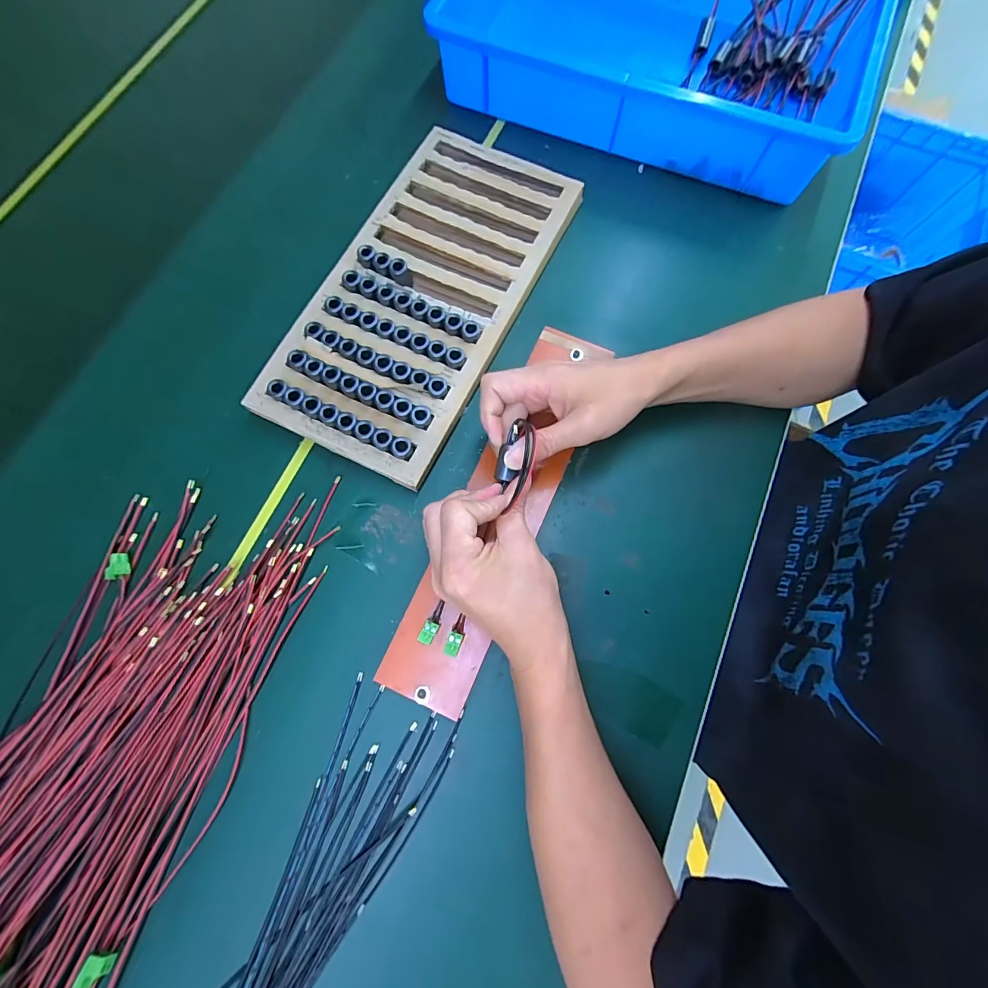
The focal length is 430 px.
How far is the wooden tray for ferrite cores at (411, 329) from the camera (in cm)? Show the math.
Endpoints: (504, 152), (331, 452)
Physical size ~ 33.3 cm
Apparent size = sqrt((504 - 331)**2 + (452 - 152)**2) = 346 px
Depth = focal length * physical size / apparent size = 430 * 33.3 / 346 = 41.4 cm
